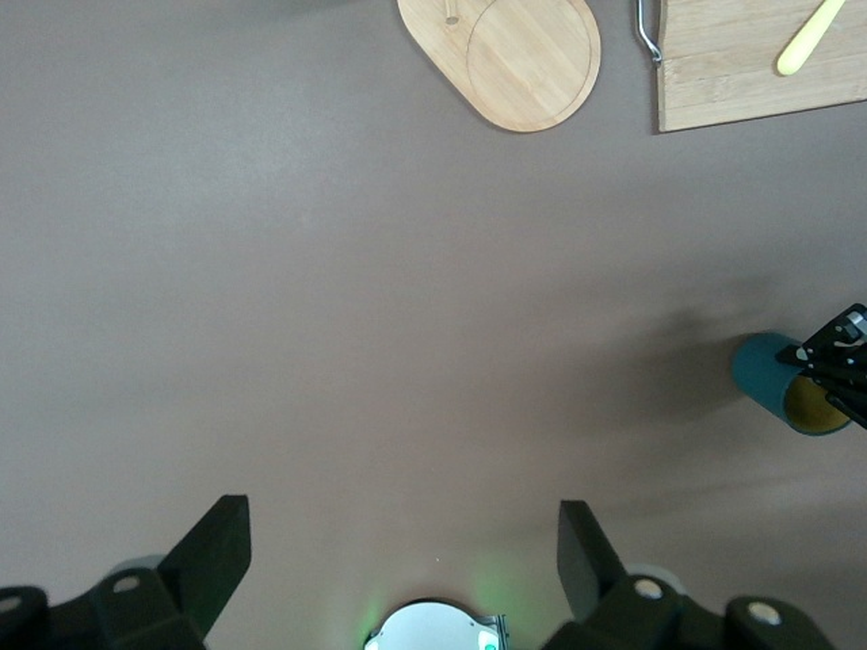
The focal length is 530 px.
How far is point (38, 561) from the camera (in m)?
0.711
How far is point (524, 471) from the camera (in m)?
0.651
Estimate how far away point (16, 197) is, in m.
0.566
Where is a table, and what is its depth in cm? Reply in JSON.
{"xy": [393, 540], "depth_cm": 68.7}
